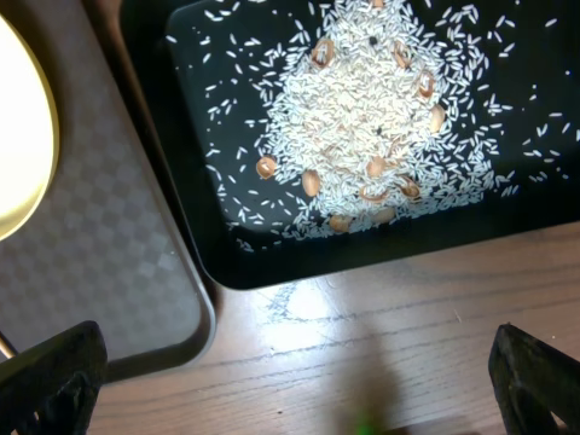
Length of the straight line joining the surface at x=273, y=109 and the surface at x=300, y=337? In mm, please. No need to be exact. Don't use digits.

one hundred seventy-five millimetres

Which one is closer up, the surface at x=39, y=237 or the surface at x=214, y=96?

the surface at x=214, y=96

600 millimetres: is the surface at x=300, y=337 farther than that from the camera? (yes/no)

no

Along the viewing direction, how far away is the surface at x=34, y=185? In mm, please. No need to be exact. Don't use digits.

two hundred eighty millimetres

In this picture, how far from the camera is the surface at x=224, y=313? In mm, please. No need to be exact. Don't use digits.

three hundred six millimetres

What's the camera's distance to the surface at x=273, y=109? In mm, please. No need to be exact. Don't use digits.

two hundred fifty-one millimetres

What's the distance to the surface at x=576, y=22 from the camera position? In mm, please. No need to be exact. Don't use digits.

two hundred twenty-three millimetres

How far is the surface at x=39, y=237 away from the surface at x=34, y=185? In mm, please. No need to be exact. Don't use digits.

forty millimetres

